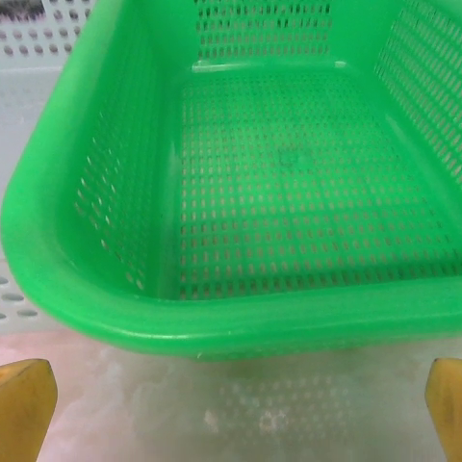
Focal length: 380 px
What's the left-right and up-down distance between where the gripper is pointing and the white basket seen at (1,52)? (in m) Number only. Count right and up as positive.
[-0.242, 0.074]

Along the approach direction, how far must the gripper still advance to reach the white basket seen at (1,52)? (in m) Number only.
0.356

Side offset from my fingertips to the green basket seen at (251,177)? (in m) Number only. Positive means right.
0.009

How far does the hand need to go straight ahead to be even with the green basket seen at (251,177)? (in m) Number only.
0.197

